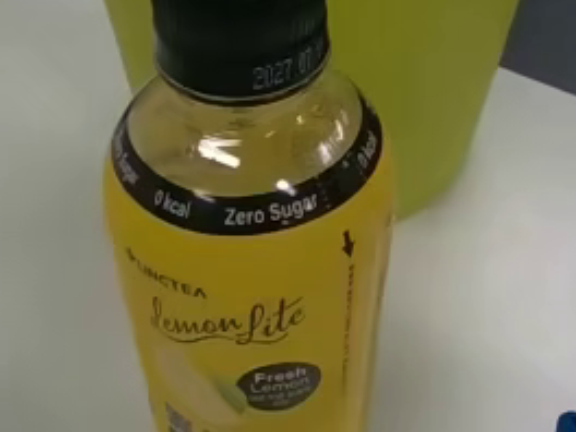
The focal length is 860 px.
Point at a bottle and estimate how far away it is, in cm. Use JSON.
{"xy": [252, 214], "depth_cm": 15.7}
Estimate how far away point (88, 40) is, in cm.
47.7
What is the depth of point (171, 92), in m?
0.160
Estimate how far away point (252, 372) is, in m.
0.183
